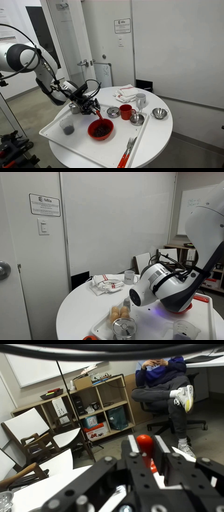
depth to the spot at x=1, y=370 (mm) ... 2000
depth to the spot at x=89, y=366 (mm) ... 2121
depth to the spoon handle located at x=145, y=444 (mm) ... 155
depth to the spot at x=106, y=397 (mm) ... 2300
depth to the spot at x=213, y=496 (mm) ... 81
